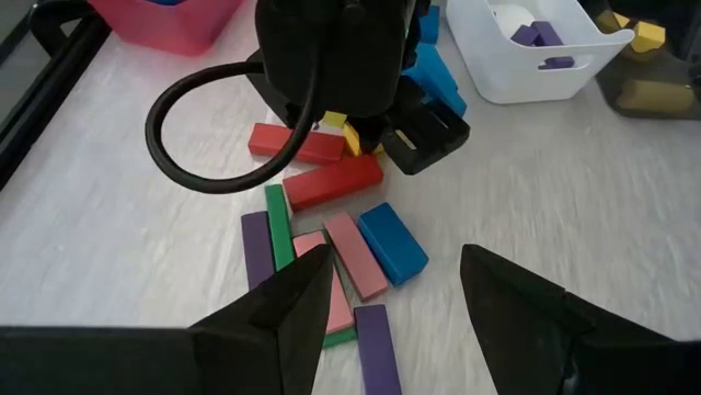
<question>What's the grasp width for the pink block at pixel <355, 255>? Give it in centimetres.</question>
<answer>Just about 2.4 centimetres.</answer>
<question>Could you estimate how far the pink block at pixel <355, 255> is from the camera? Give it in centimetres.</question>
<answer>Roughly 29.0 centimetres from the viewpoint.</answer>
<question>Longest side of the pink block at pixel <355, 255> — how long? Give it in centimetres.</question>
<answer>7.4 centimetres or so.</answer>
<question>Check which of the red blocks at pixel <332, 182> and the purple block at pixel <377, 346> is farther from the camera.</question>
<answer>The farther one is the red blocks.</answer>
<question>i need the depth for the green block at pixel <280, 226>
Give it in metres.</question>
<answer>0.285 metres.</answer>
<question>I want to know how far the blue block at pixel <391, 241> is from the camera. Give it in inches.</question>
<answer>That's 11.3 inches.</answer>
